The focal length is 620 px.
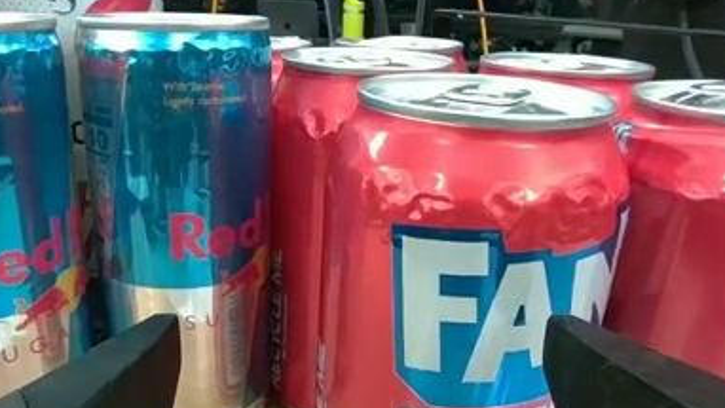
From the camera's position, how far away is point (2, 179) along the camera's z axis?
0.452 ft

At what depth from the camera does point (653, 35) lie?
1.094 feet

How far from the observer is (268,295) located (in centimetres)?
19.2

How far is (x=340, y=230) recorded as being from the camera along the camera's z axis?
135 millimetres

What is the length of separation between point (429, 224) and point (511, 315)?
24 mm

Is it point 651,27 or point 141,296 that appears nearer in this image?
point 141,296

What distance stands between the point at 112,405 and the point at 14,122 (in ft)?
0.305

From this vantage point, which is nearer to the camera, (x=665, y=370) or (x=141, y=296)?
(x=665, y=370)

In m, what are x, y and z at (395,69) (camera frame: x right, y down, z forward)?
(0.009, -0.039, 0.182)

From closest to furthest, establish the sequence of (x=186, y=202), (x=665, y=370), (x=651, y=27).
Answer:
(x=665, y=370) → (x=186, y=202) → (x=651, y=27)

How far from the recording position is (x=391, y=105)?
0.125 metres

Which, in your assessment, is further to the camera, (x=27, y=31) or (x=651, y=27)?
(x=651, y=27)

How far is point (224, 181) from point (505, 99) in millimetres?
75

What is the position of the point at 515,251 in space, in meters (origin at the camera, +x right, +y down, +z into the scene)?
(0.028, 0.009, 0.116)

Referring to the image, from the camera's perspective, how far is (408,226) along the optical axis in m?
0.119

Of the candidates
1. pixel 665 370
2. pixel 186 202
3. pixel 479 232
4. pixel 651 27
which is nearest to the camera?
pixel 665 370

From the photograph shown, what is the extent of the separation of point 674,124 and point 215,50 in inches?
4.23

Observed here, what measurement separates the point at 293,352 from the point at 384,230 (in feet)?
0.307

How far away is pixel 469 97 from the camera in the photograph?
13.2 cm

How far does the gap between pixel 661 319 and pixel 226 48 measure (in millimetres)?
121

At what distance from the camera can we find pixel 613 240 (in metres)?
0.128

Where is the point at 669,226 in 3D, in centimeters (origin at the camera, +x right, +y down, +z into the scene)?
(6.5, 0.5, 13.7)

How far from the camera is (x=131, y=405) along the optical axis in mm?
79
